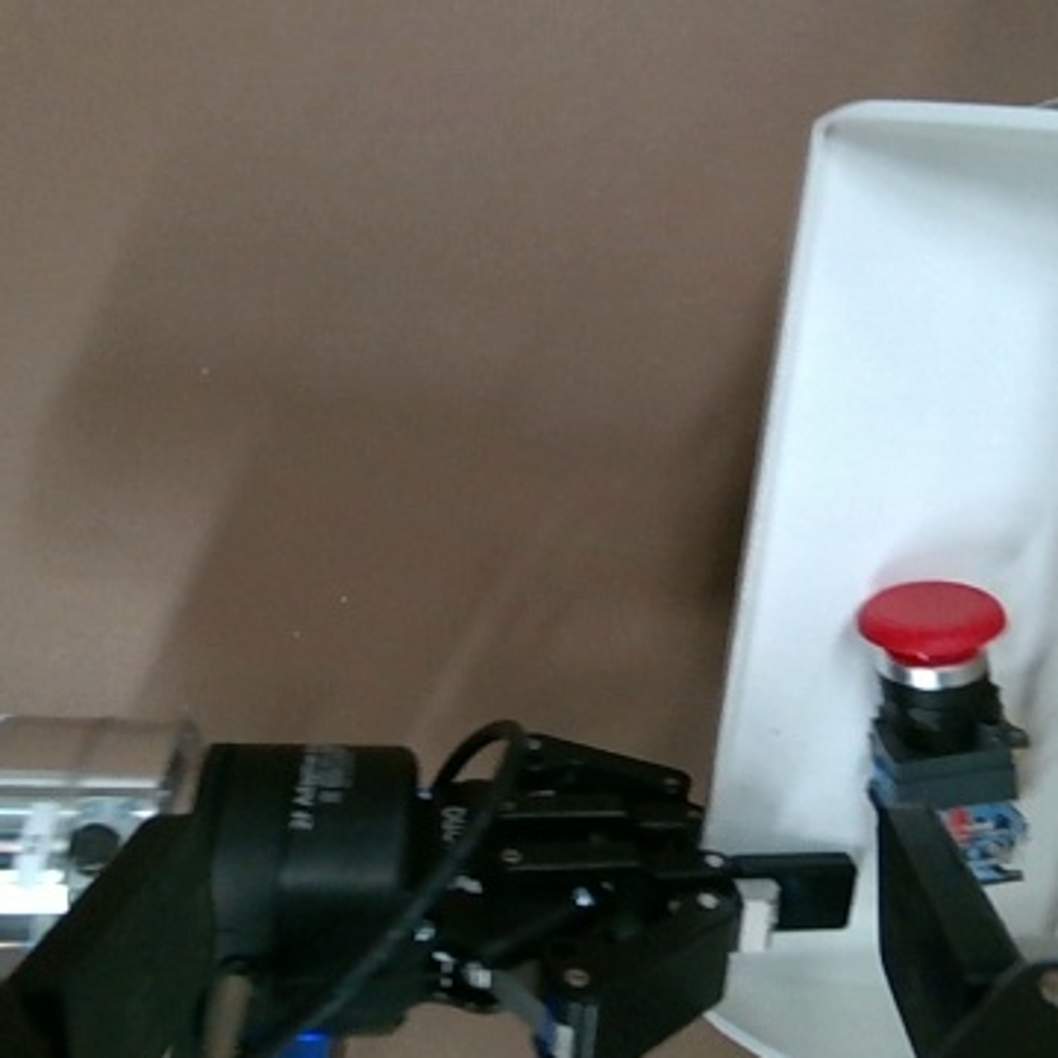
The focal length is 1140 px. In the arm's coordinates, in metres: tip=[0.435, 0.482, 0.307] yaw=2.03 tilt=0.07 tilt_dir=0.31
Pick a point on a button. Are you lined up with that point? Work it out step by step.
Button: at (936, 692)
Where the gripper would land: (591, 420)
Offset right in the image ≈ 0.093 m
Offset up in the image ≈ -0.038 m
Image right, in the arm's axes = (cos(yaw), sin(yaw)) = (cos(2.03), sin(2.03)) = (-0.443, 0.896)
Image up, in the arm's axes = (-sin(yaw), cos(yaw)) = (-0.896, -0.443)
Move = offset right × image right + offset up × image up = 0.093 × (-0.443, 0.896) + (-0.038) × (-0.896, -0.443) = (-0.007, 0.100) m
Target = tip + move = (0.435, 0.482) + (-0.007, 0.100) = (0.428, 0.582) m
Distance to move = √((-0.007)² + 0.100²) = 0.100 m
Lined up (within 0.02 m)? 0.100 ≥ 0.02, so no
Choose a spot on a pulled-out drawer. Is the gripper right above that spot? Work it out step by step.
Pulled-out drawer: at (965, 236)
Where the gripper would land: (591, 420)
Offset right in the image ≈ 0.096 m
Offset up in the image ≈ 0.080 m
Image right, in the arm's axes = (cos(yaw), sin(yaw)) = (cos(2.03), sin(2.03)) = (-0.443, 0.896)
Image up, in the arm's axes = (-sin(yaw), cos(yaw)) = (-0.896, -0.443)
Move = offset right × image right + offset up × image up = 0.096 × (-0.443, 0.896) + 0.080 × (-0.896, -0.443) = (-0.114, 0.051) m
Target = tip + move = (0.435, 0.482) + (-0.114, 0.051) = (0.321, 0.533) m
Distance to move = √((-0.114)² + 0.051²) = 0.125 m
Lined up (within 0.02 m)? 0.125 ≥ 0.02, so no
